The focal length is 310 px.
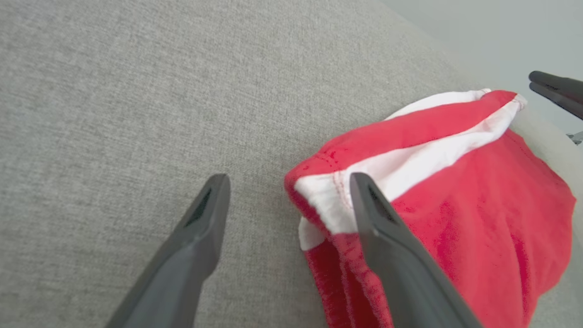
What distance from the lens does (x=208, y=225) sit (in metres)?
0.084

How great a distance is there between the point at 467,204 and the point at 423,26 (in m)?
0.662

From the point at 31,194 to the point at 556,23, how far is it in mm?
971

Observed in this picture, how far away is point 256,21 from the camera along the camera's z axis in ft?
0.646

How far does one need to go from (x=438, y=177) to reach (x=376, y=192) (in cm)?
11.4

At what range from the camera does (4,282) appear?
9.4cm

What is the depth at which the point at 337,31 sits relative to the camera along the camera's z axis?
0.241m

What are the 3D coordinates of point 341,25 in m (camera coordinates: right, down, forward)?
(0.041, -0.113, 0.248)

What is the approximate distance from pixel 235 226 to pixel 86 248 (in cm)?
5.5

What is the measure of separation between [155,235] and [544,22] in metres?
0.924

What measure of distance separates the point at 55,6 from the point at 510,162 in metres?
0.339

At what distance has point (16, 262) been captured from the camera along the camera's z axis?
9.7cm

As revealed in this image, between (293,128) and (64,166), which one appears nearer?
(64,166)

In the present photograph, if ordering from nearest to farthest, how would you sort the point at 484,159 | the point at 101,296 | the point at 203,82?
the point at 101,296
the point at 203,82
the point at 484,159

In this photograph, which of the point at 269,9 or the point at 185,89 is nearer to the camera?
the point at 185,89

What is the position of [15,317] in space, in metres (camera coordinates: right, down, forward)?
(-0.085, 0.047, 0.092)

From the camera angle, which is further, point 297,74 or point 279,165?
point 297,74

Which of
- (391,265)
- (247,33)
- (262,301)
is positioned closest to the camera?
(391,265)

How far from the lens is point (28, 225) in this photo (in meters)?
0.102

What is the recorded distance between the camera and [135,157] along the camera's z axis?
0.127m

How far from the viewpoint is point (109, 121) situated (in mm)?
127

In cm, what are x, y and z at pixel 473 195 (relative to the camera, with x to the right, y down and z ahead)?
(12.4, 2.1, 20.6)

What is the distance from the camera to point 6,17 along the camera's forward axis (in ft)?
0.401
